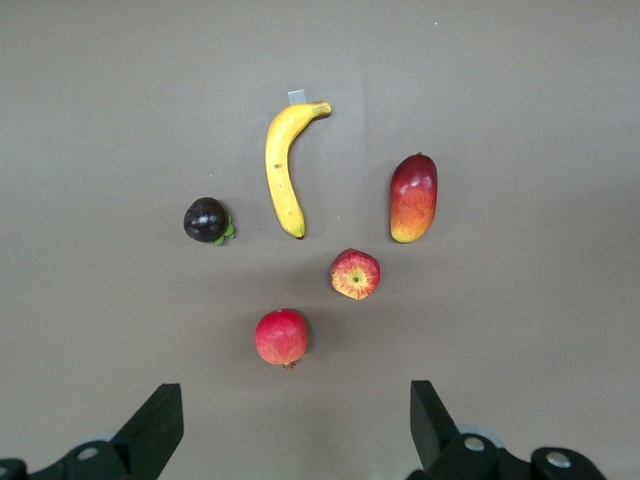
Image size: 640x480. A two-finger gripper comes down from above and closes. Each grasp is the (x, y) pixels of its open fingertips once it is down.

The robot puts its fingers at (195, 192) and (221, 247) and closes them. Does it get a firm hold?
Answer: Yes

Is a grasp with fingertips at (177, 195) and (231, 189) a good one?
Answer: No

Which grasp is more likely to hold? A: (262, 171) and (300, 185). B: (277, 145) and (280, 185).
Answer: A

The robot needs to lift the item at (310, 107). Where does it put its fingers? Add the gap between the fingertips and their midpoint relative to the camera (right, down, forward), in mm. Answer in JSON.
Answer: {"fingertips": [[259, 161], [298, 169]], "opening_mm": 56, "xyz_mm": [-62, -111, 548]}

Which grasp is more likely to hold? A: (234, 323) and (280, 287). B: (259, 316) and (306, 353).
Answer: B

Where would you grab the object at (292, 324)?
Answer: [[252, 328], [311, 342]]

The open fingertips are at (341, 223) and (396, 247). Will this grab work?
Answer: No

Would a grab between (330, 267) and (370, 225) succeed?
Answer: No

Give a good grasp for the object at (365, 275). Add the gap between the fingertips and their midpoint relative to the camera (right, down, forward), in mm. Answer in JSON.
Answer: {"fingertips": [[325, 280], [384, 261]], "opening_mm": 89, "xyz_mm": [45, 38, 553]}

